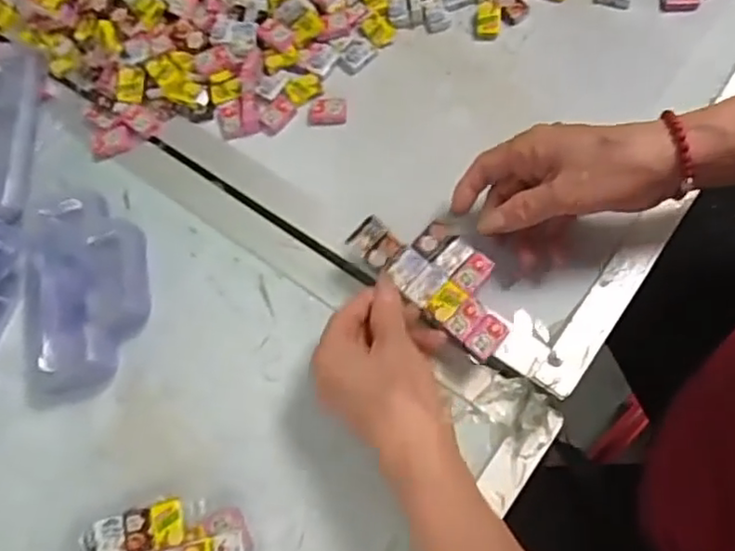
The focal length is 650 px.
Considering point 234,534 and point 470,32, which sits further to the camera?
point 470,32

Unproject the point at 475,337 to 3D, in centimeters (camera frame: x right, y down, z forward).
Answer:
(6.6, 3.8, 38.7)

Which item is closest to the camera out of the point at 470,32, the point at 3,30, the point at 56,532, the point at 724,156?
the point at 724,156

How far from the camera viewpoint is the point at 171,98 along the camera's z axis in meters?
0.506

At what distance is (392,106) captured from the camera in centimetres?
48.7

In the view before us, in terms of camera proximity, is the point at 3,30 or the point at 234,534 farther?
the point at 3,30

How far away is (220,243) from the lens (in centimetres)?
47.4

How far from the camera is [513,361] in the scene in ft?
1.332

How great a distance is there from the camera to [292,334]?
441 millimetres

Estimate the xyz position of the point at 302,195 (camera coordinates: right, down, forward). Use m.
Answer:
(-0.045, -0.058, 0.480)

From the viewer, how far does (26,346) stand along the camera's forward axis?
18.48 inches

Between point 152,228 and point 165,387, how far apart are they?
116mm

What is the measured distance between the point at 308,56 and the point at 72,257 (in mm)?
223

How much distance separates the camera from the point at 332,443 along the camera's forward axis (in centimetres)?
41.2

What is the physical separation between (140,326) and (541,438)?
278 millimetres

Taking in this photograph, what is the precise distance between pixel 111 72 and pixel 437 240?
0.959 feet

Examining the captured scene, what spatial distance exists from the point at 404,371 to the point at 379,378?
0.014 meters

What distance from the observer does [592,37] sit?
488 millimetres

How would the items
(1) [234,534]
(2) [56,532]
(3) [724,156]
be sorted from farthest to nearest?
1. (2) [56,532]
2. (1) [234,534]
3. (3) [724,156]

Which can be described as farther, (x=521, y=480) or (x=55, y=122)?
(x=55, y=122)

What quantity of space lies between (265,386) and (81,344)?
0.131 m

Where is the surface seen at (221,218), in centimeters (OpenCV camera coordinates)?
(-10.3, -4.1, 48.1)

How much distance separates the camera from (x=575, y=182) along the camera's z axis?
0.346 meters
